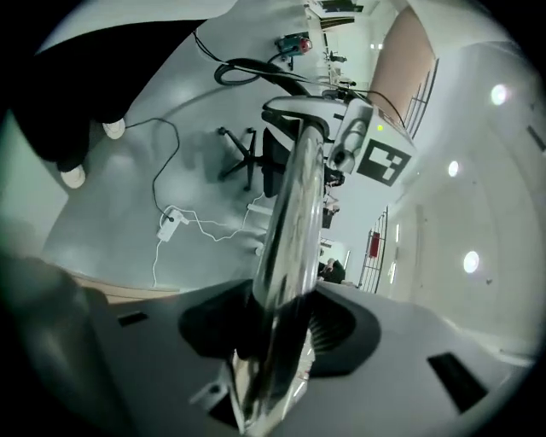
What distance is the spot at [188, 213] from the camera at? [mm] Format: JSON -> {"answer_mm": 906}
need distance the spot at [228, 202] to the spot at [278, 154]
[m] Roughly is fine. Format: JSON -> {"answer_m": 0.72}
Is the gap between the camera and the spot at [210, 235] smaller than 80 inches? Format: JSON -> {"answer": true}
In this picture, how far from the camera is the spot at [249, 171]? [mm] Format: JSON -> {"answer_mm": 1273}
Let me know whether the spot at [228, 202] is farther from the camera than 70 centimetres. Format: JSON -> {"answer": true}
